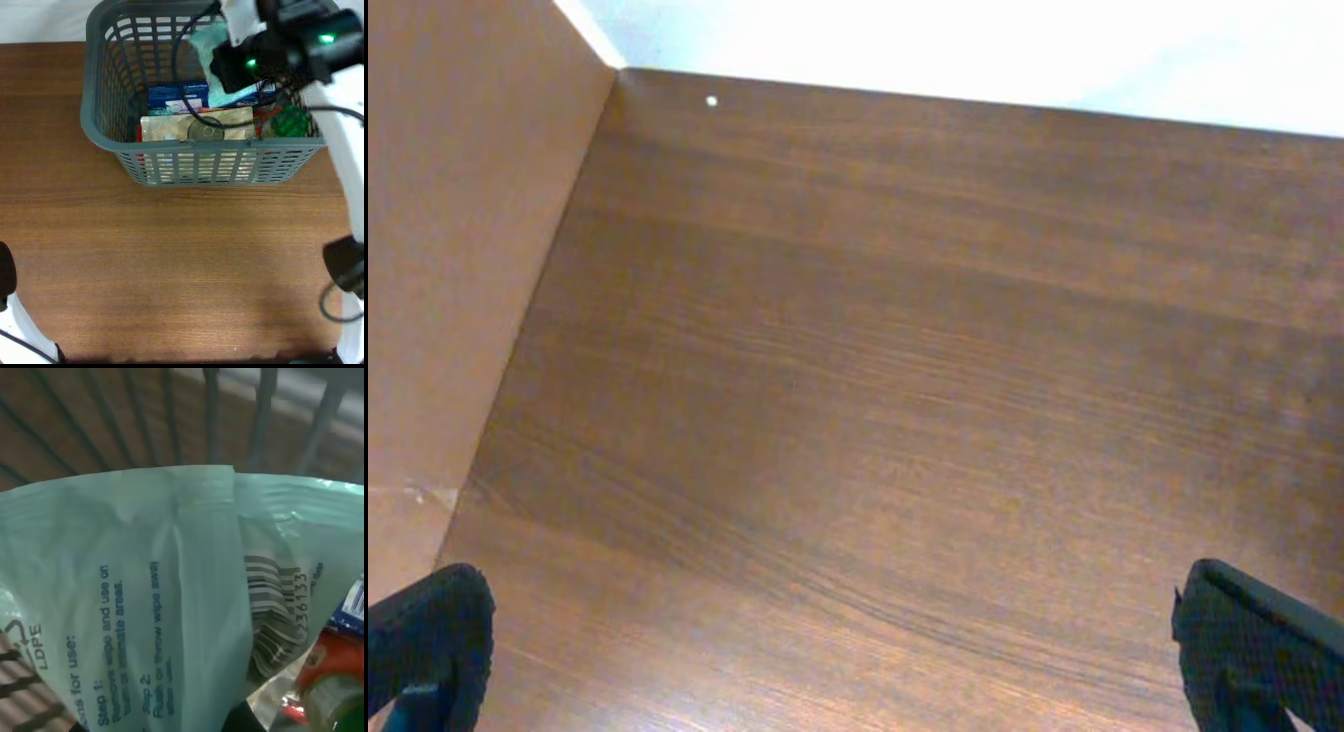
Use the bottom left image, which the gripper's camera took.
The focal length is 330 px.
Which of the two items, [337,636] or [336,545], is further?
[337,636]

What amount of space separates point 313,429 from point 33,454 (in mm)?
204

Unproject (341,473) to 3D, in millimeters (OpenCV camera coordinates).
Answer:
(110, -53, 229)

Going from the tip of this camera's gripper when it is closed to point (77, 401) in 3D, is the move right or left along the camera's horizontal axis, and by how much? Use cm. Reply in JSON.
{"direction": "left", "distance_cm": 7.9}

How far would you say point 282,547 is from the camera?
0.084m

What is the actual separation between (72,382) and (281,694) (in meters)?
0.321

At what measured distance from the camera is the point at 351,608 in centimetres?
27.6

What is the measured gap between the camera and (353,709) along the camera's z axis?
24.7 cm

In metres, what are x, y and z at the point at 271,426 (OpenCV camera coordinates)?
(0.060, -0.084, 0.222)

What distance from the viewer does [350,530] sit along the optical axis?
0.269 feet

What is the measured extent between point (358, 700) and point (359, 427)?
0.649ft

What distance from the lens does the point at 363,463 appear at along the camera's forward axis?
0.689ft

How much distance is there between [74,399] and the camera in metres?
0.253

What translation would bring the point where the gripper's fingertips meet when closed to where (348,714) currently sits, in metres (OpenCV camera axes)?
(0.126, 0.087, 0.150)

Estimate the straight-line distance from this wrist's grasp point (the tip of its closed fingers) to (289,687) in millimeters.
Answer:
258

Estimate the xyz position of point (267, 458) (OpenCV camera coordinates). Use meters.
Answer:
(0.066, -0.071, 0.256)

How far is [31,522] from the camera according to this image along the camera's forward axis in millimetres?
75

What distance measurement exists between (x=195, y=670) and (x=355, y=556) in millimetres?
49

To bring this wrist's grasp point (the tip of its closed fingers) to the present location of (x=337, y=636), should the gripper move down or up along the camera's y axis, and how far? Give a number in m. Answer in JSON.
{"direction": "down", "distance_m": 0.047}

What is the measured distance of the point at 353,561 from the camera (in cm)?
8.2

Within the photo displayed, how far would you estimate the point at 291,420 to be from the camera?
207 mm

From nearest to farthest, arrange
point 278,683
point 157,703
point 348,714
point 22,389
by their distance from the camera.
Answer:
1. point 157,703
2. point 22,389
3. point 348,714
4. point 278,683

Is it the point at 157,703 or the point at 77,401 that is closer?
the point at 157,703

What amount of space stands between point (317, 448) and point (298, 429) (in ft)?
0.062

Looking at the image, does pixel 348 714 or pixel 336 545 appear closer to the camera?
pixel 336 545

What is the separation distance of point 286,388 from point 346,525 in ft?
0.447

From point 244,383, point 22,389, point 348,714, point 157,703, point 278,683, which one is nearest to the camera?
point 157,703
